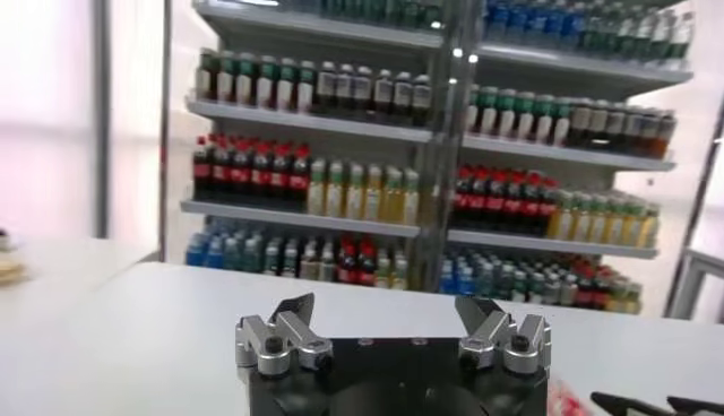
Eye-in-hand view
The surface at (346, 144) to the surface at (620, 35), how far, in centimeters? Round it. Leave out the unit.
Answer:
116
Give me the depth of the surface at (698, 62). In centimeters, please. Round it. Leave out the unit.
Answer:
151
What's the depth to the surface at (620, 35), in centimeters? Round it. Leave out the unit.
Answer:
142
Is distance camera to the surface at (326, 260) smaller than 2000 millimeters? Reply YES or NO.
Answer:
YES
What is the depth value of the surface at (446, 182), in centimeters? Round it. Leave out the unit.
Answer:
133
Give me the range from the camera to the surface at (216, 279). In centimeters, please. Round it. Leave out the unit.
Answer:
57
